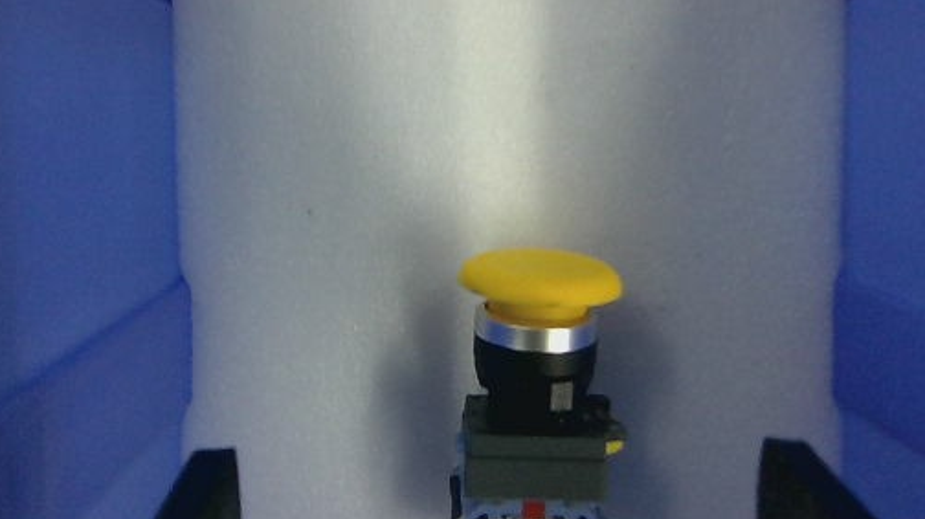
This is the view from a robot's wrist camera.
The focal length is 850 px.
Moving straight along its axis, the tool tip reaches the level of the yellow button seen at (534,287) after 4.4 cm.
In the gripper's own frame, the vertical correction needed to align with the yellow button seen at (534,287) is 2.3 cm up.
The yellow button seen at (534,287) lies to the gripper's right.
